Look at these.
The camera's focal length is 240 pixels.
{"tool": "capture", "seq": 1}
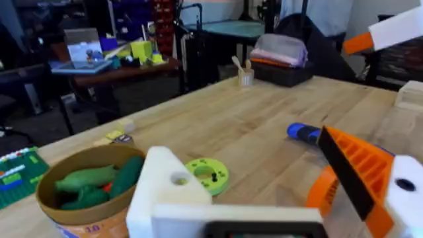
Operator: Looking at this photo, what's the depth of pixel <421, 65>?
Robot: Approx. 1561 mm
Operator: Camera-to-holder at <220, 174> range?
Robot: Approx. 431 mm
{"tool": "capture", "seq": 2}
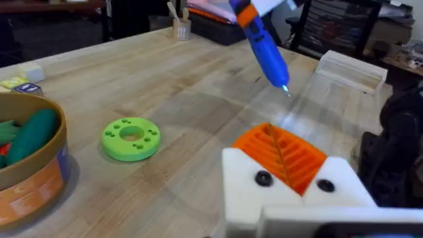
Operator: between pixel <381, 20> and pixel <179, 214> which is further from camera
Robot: Pixel <381, 20>
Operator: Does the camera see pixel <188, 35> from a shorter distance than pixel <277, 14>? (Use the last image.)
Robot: Yes
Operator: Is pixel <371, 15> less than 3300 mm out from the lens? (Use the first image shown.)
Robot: Yes
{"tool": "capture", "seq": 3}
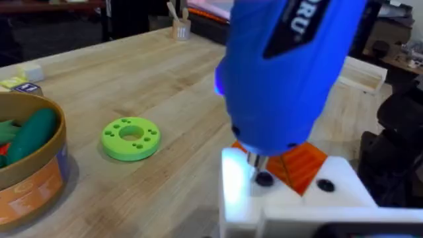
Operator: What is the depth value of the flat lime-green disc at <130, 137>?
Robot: Approx. 392 mm
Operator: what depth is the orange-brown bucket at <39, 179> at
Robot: Approx. 239 mm
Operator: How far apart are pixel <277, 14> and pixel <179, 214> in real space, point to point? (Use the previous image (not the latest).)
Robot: Approx. 2719 mm
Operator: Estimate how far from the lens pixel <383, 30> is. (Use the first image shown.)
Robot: Approx. 297 mm
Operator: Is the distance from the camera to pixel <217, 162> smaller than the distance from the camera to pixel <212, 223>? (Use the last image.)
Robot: No
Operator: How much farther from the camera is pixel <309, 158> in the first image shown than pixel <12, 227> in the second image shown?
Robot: 242 mm
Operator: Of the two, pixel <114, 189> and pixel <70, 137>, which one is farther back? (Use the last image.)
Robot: Pixel <70, 137>
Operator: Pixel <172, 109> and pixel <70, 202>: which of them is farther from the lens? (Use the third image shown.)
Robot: Pixel <172, 109>
